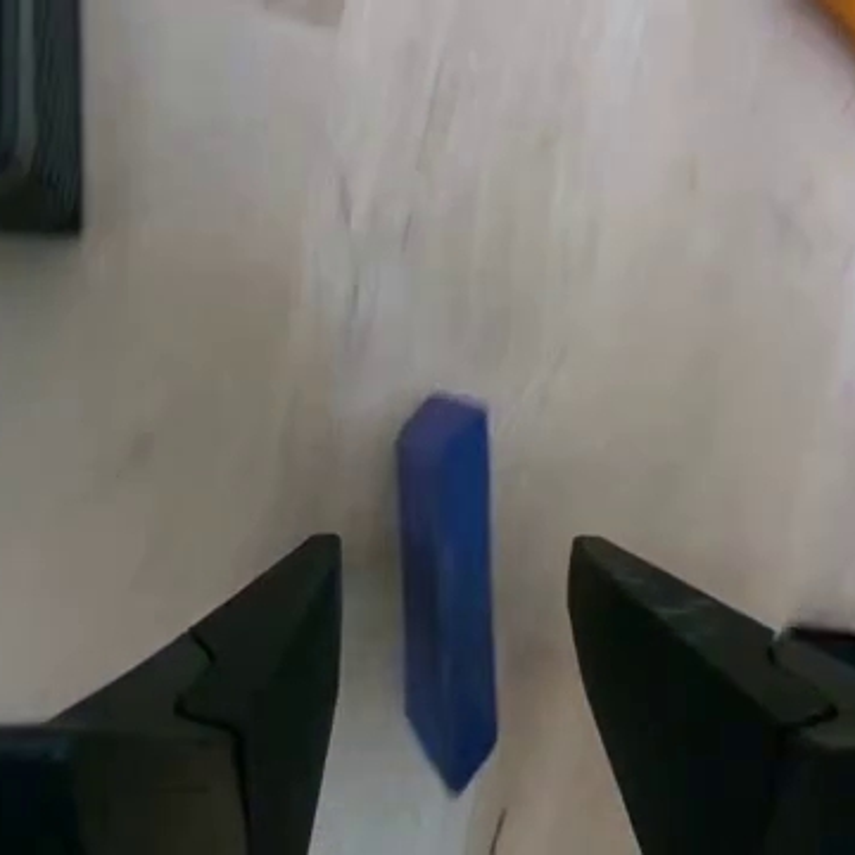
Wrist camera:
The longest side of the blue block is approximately 0.05 meters.
